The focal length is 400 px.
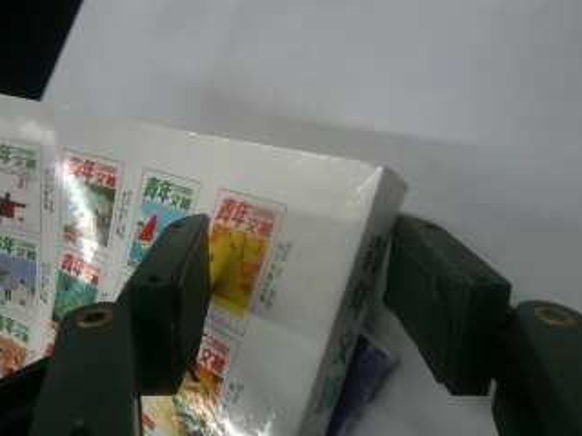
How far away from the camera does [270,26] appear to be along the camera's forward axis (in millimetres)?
185

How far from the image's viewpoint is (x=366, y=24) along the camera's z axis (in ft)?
0.485

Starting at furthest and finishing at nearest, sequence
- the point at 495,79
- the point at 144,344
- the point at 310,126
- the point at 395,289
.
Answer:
the point at 310,126 > the point at 495,79 > the point at 395,289 > the point at 144,344

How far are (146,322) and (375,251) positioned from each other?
1.92 inches

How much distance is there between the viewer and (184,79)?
22.2 centimetres

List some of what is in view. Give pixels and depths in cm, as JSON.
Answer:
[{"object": "book", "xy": [106, 202], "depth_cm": 12.5}]

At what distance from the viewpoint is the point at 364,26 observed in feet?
0.486

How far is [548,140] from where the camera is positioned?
3.94 inches

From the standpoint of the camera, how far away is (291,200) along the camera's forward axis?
0.087 meters

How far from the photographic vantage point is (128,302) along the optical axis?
0.217 feet

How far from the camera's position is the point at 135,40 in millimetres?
287

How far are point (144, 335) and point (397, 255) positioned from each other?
2.17 inches

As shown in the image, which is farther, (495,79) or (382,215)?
(495,79)

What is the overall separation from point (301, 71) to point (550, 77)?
8.8 cm

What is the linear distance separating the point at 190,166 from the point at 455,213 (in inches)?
2.82

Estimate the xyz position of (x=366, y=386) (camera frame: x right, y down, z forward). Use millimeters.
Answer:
(20, 45, 108)

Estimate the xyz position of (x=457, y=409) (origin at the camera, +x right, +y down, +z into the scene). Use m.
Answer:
(0.039, 0.045, 0.095)

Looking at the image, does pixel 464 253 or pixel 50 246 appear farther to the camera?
pixel 50 246
